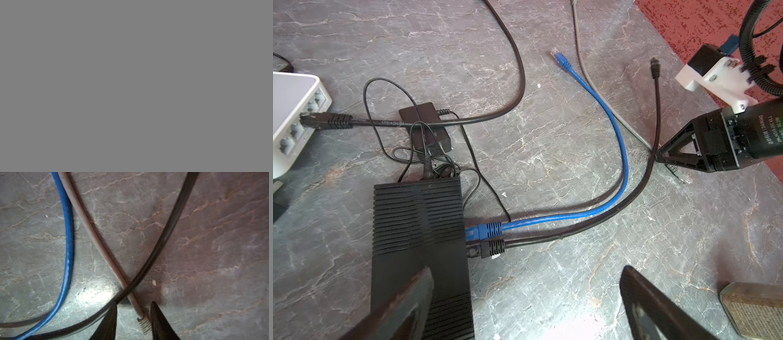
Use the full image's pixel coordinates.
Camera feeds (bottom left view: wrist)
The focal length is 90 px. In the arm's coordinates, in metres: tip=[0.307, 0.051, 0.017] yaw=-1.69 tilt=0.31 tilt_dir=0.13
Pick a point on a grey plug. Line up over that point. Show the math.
Grey plug: pixel (144, 324)
Going straight down, the gripper lands at: (132, 302)
Offset right in the picture ≈ 0.014 m
Offset up in the picture ≈ -0.023 m
Picture right, in the arm's axes = (cos(yaw), sin(yaw)) = (cos(-1.69), sin(-1.69)) = (-0.119, -0.993)
Picture up, in the arm's axes = (-sin(yaw), cos(yaw)) = (0.993, -0.119)
Move = offset right · picture right + offset up · picture up = 0.014 · (-0.119, -0.993) + (-0.023) · (0.993, -0.119) = (-0.025, -0.011) m
Target = tip + move = (0.307, 0.051) + (-0.025, -0.011) = (0.282, 0.040) m
Distance to move = √((-0.025)² + (-0.011)²) = 0.027 m
Lined up before the move (within 0.02 m)? 0.027 ≥ 0.02, so no
